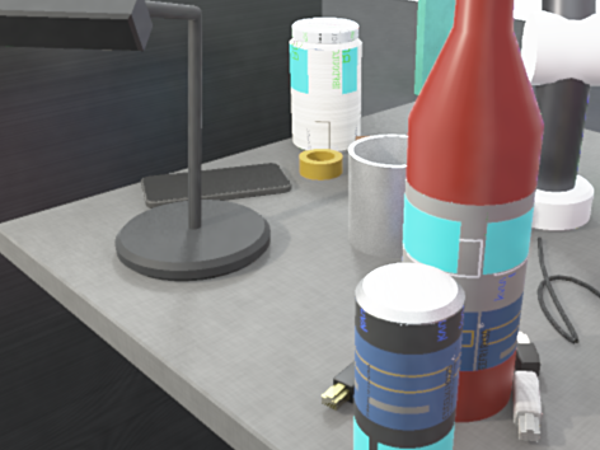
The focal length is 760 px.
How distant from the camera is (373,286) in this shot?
36.2cm

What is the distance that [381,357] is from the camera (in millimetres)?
353

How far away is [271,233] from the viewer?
28.26 inches

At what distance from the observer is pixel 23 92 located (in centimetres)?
102.8

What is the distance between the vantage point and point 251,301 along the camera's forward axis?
608 mm

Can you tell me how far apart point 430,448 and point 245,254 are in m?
0.310

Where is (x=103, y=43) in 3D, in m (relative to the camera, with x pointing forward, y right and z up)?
(0.421, -0.105, 0.097)

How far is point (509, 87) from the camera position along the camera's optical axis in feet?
1.276

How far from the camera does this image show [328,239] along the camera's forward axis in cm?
70.3

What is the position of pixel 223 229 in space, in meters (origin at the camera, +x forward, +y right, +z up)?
(0.687, -0.068, -0.004)

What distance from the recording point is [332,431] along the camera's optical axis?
18.42 inches

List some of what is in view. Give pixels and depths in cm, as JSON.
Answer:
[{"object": "plug", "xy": [526, 406], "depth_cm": 45.9}]
